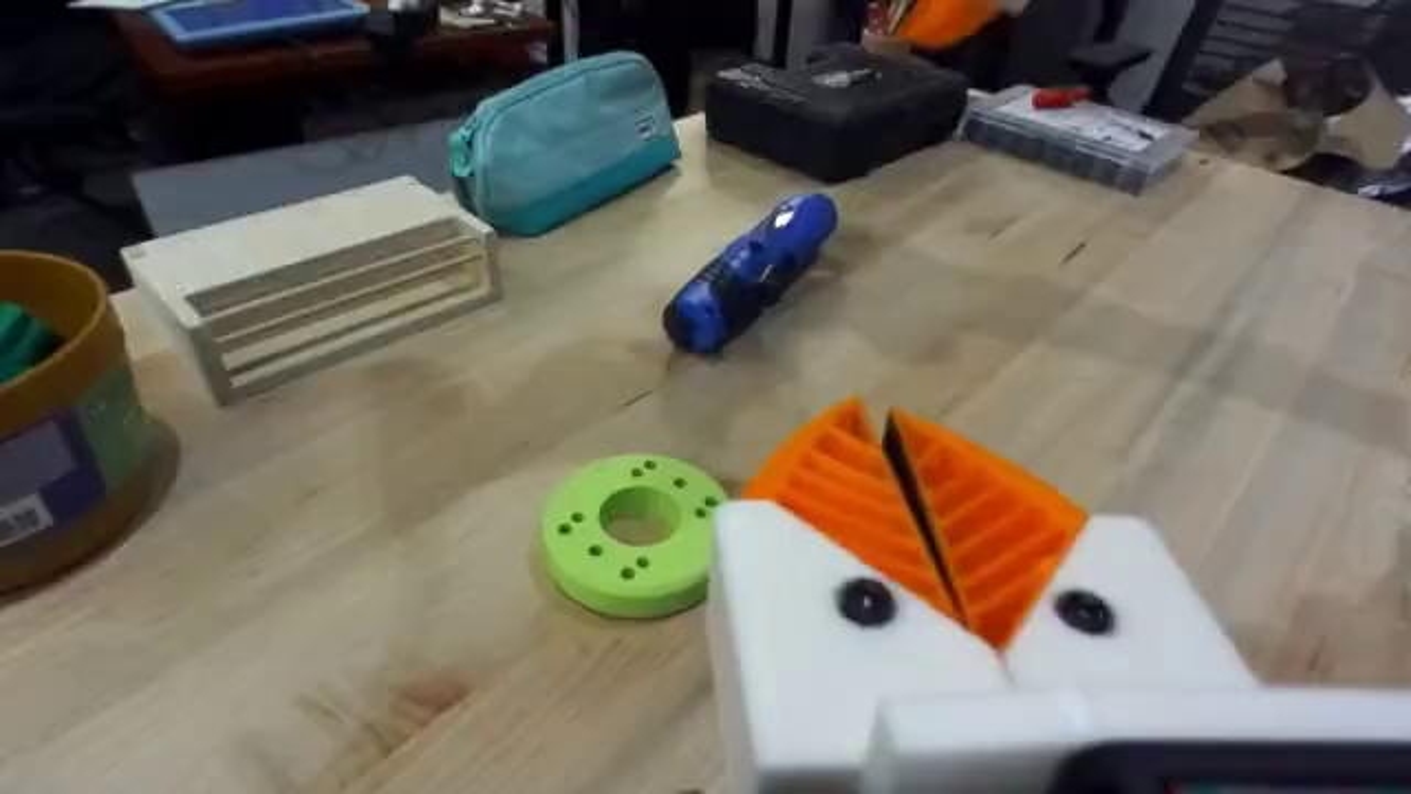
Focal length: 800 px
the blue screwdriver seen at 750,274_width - 5.0 cm
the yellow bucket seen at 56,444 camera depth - 31.6 cm
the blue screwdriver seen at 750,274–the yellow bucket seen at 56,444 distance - 36.4 cm
